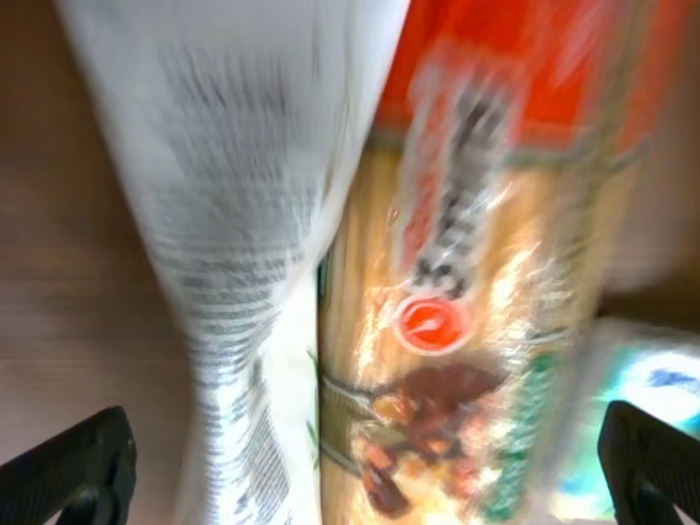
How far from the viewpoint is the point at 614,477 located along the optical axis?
8.4 centimetres

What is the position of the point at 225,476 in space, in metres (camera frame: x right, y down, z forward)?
(-0.036, 0.061, 0.136)

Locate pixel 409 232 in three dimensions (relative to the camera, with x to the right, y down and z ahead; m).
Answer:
(0.014, -0.007, 0.112)

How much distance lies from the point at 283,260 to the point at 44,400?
107 mm

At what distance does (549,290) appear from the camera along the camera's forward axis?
4.84 inches

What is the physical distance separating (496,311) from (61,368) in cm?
13.9

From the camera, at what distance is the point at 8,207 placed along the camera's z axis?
13.9 centimetres

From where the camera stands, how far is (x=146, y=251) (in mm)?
147

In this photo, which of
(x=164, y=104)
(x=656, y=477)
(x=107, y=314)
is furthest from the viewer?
(x=107, y=314)

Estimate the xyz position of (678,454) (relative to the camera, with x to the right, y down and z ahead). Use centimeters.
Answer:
(5.0, 2.9, 6.9)

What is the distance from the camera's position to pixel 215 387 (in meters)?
0.129

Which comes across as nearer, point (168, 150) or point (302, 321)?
point (168, 150)

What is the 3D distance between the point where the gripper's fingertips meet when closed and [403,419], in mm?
41

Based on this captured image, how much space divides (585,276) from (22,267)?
163 mm

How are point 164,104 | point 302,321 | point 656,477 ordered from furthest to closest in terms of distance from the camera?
point 302,321 → point 164,104 → point 656,477

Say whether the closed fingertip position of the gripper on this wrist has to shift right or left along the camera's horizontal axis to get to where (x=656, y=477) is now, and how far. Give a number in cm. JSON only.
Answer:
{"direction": "right", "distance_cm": 4.4}

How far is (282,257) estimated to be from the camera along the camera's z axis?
115mm

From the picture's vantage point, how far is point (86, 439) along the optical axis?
0.280 ft

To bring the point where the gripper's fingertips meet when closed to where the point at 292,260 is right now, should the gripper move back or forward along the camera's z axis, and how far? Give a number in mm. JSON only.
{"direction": "forward", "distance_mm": 21}

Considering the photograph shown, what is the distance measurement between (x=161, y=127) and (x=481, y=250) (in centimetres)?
7.8

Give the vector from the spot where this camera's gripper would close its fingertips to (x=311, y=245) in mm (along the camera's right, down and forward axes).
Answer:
(-13, -38, 21)

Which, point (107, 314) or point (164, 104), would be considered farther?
point (107, 314)

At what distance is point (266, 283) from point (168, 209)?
0.093 ft

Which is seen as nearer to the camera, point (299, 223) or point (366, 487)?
point (299, 223)

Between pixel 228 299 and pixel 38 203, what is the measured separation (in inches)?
2.70

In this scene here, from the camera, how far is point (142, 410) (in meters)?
0.165

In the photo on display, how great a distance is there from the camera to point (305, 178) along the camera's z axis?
0.354ft
